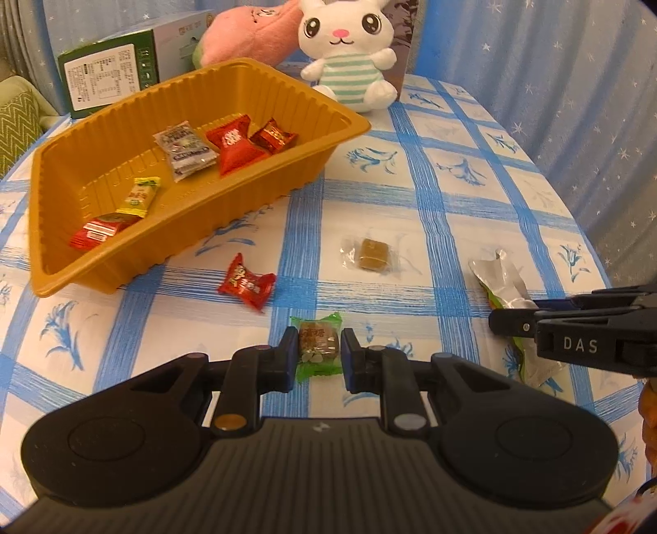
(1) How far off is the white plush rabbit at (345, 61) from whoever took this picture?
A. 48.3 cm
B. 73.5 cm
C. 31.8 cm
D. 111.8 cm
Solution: C.
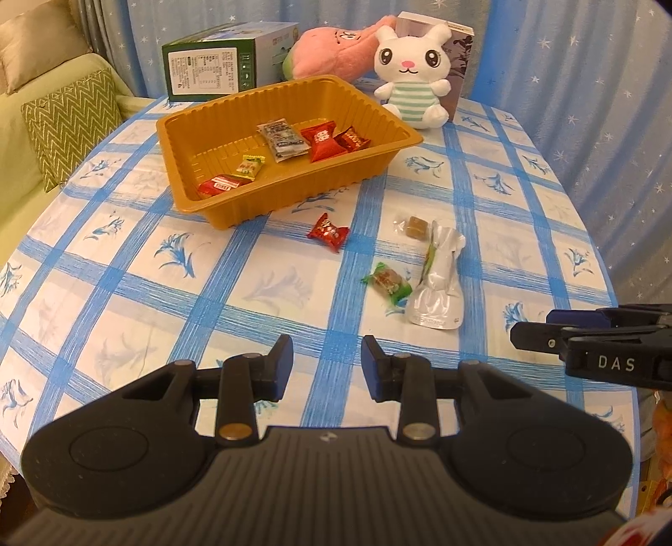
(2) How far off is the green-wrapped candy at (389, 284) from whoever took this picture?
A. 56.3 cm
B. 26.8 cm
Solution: B.
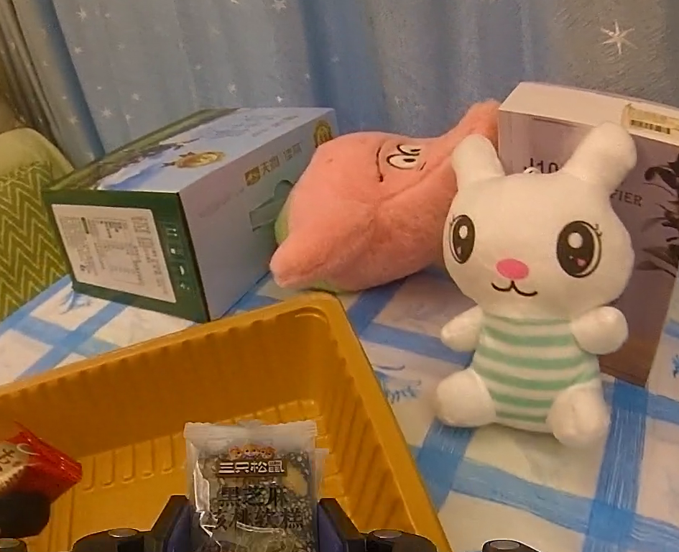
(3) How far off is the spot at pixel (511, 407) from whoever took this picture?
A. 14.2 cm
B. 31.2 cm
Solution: B.
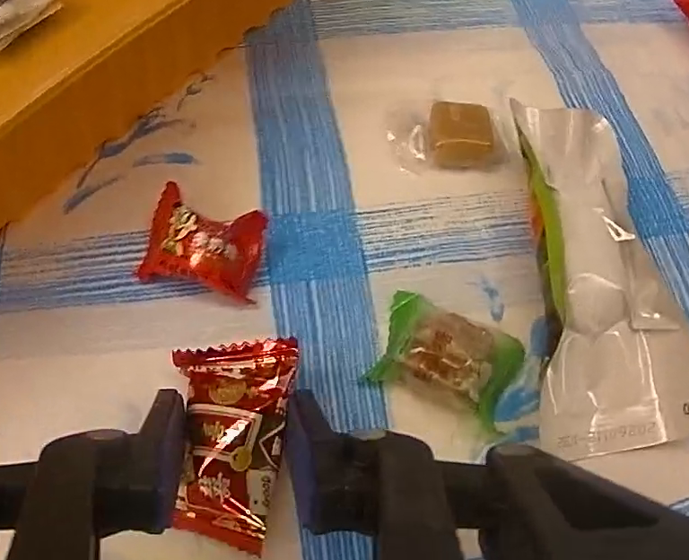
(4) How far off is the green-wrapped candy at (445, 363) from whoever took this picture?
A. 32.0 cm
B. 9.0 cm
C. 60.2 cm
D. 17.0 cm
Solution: D.
